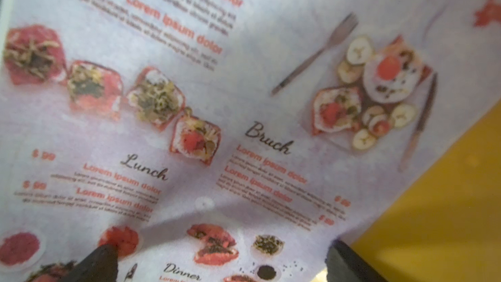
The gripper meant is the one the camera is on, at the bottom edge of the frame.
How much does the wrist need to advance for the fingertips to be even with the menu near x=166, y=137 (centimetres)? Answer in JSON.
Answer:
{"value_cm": 1.3}
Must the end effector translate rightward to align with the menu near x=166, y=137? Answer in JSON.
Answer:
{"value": false}
